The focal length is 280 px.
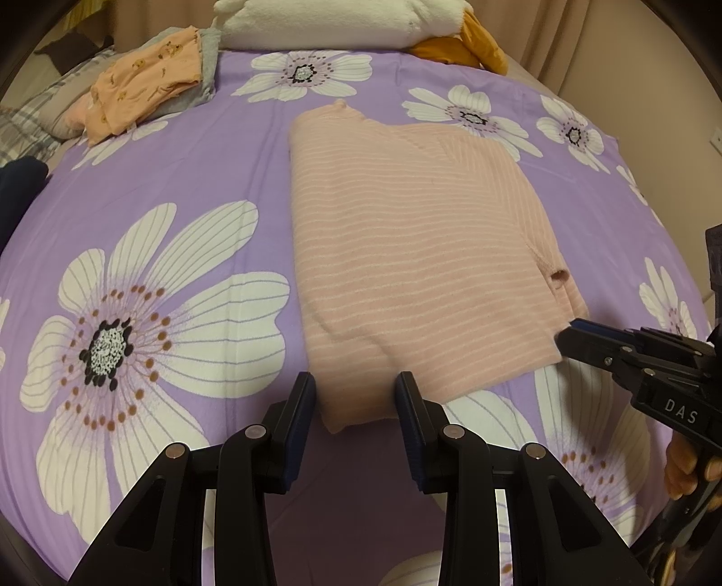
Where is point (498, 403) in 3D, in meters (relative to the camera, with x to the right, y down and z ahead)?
(0.074, 0.050, 0.129)

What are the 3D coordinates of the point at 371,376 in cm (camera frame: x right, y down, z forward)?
(0.5, 2.9, 11.8)

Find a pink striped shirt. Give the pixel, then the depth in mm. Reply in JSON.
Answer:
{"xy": [406, 252], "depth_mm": 141}

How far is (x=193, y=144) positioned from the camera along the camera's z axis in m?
0.238

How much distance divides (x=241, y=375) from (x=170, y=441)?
0.171 ft

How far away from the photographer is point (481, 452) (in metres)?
0.065

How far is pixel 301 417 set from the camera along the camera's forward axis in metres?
0.087

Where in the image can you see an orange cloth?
(469, 45)

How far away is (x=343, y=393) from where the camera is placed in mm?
116

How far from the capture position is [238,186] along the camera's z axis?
19.5cm

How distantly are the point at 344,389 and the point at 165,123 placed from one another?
469mm

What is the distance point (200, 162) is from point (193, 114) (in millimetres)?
195

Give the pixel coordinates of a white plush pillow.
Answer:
(339,22)

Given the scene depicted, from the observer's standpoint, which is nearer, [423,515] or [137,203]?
[423,515]

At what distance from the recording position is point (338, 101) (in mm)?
190

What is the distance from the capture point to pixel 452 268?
141 millimetres

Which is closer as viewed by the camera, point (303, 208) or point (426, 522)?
point (426, 522)

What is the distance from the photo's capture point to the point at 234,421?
0.368 feet

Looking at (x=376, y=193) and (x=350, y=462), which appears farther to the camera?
(x=376, y=193)

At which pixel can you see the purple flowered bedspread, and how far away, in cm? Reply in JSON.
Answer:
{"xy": [180, 171], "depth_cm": 20.9}

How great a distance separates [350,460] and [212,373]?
78mm
